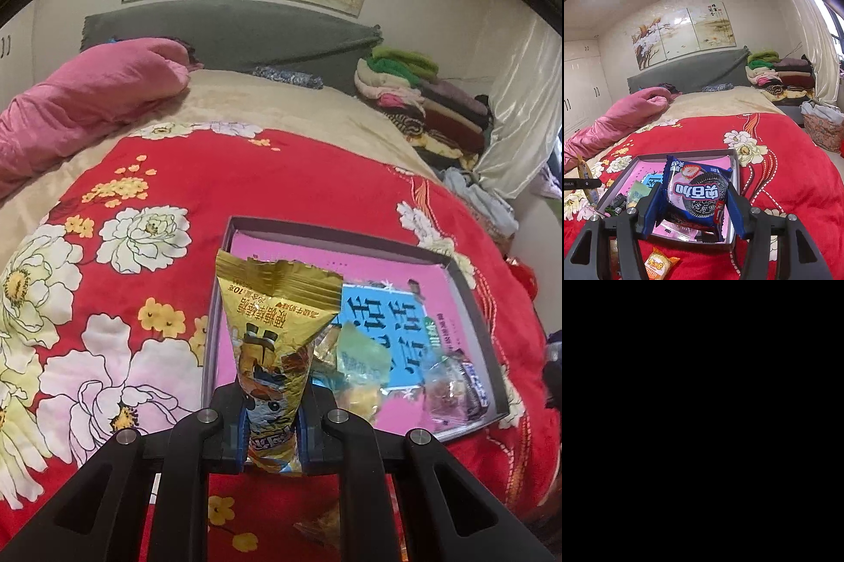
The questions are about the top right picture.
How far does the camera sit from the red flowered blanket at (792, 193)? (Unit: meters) 0.192 meters
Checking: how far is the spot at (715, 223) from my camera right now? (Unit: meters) 0.085 meters
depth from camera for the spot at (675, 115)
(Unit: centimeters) 88.4 centimeters
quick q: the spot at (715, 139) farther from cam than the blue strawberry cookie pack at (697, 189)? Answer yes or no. Yes
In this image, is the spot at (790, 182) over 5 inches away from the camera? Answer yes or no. Yes
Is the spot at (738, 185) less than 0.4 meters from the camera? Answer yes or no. Yes
